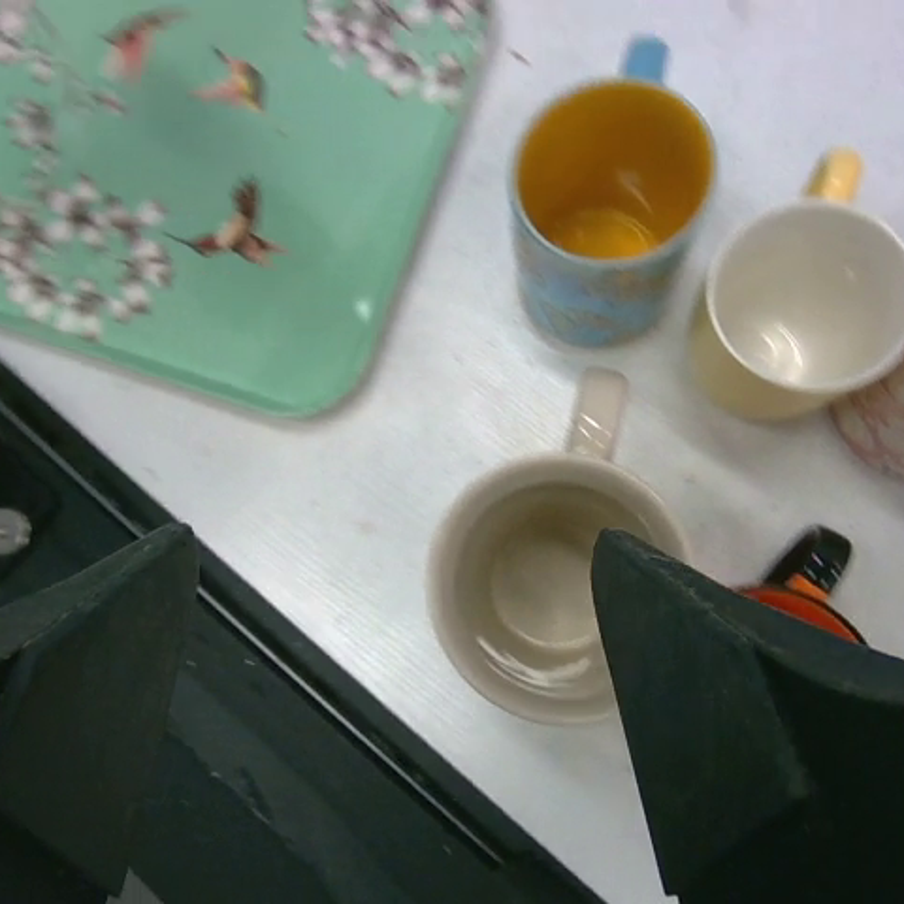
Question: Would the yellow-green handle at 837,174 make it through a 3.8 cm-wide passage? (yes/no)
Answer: Yes.

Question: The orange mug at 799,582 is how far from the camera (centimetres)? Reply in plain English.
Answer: The orange mug at 799,582 sits 30 cm from the camera.

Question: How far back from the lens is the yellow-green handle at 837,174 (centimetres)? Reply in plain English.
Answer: The yellow-green handle at 837,174 appears at a camera distance of 31 cm.

